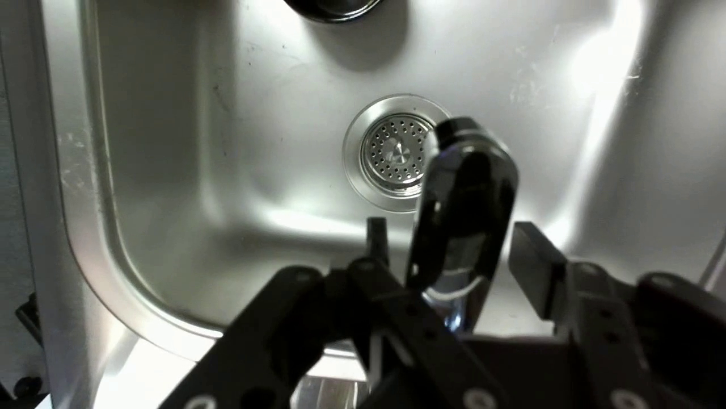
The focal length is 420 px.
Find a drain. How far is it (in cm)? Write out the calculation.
Pixel: (384, 146)
Edge pixels: (369, 200), (408, 94)
Apparent size = sqrt((408 - 369)^2 + (200 - 94)^2) = 113 px
Real size ≈ 11.6 cm
Distance = focal length * real size / apparent size = 420 * 11.6 / 113 = 43.1 cm
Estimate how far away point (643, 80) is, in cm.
39.4
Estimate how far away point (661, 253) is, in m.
0.384
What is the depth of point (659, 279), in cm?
11.7
